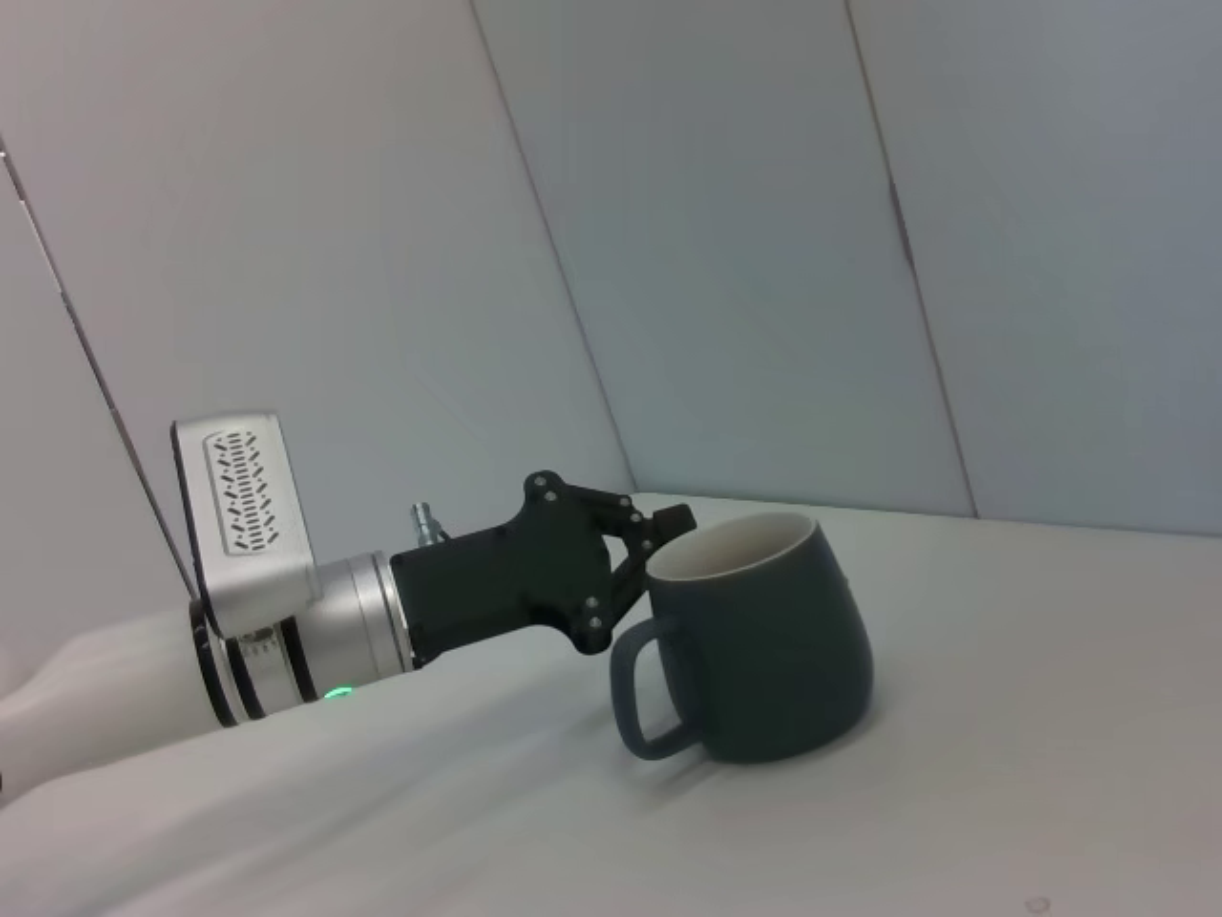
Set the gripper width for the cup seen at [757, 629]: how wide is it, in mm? Edge to edge, the cup seen at [757, 629] spans 107 mm.
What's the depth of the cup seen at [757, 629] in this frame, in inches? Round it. The depth of the cup seen at [757, 629] is 18 in.
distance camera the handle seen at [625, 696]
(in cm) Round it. The camera is separated from the handle seen at [625, 696] by 48 cm.
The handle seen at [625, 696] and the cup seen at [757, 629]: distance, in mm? Taking depth into account, the handle seen at [625, 696] and the cup seen at [757, 629] are 62 mm apart.
